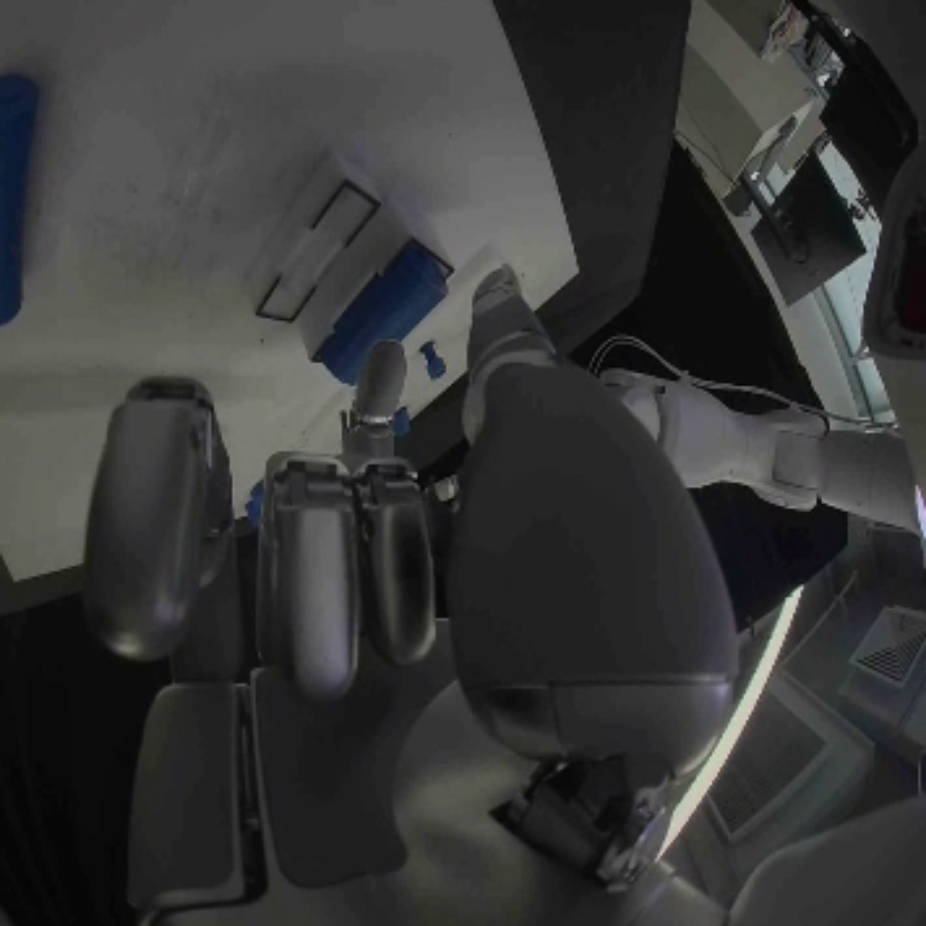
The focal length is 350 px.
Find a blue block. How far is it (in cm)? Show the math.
Pixel: (384, 309)
Edges: (360, 295), (406, 337)
Size in the image = √((406 - 360)² + (337 - 295)²) = 62 px
Physical size ≈ 2.6 cm
Distance = focal length × physical size / size in the image = 350 × 2.6 / 62 = 14.7 cm
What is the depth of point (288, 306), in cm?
14.2
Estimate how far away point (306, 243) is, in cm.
12.3
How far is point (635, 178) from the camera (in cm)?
23.2
